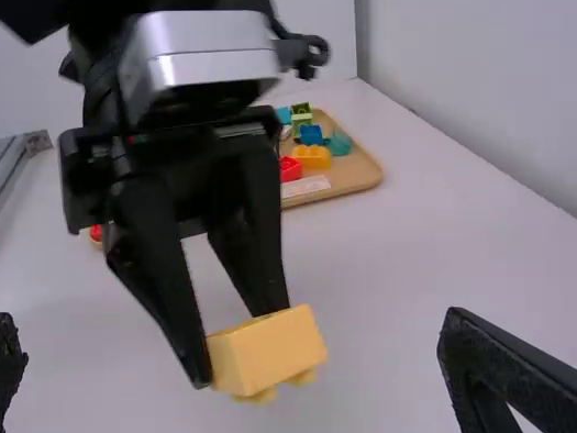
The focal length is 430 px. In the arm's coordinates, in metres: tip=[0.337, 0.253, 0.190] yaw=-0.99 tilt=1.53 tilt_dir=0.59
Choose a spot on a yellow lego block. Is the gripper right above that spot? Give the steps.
Yellow lego block: at (268, 350)
Where the gripper would land: below the picture
Offset right in the picture ≈ 0.007 m
Offset up in the picture ≈ 0.029 m
Picture right, in the arm's axes = (cos(yaw), sin(yaw)) = (cos(-0.99), sin(-0.99)) = (0.549, -0.836)
Picture up, in the arm's axes = (-sin(yaw), cos(yaw)) = (0.836, 0.549)
Move = offset right · picture right + offset up · picture up = 0.007 · (0.549, -0.836) + 0.029 · (0.836, 0.549) = (0.028, 0.010) m
Target = tip + move = (0.337, 0.253) + (0.028, 0.010) = (0.365, 0.263) m
Length of the move = √(0.028² + 0.010²) = 0.030 m
Lined up (within 0.02 m)? 0.030 ≥ 0.02, so no
